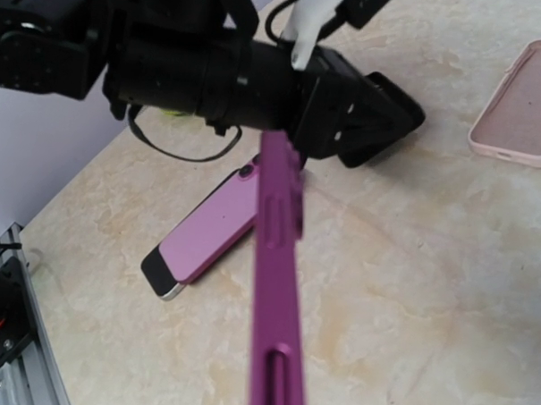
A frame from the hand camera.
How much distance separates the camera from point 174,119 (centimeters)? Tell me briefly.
The depth is 65.4 cm.
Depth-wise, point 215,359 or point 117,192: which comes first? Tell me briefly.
That's point 215,359.
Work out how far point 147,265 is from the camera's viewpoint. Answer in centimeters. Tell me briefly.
44.2 cm or so.
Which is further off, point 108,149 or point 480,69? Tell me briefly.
Point 108,149 is further away.
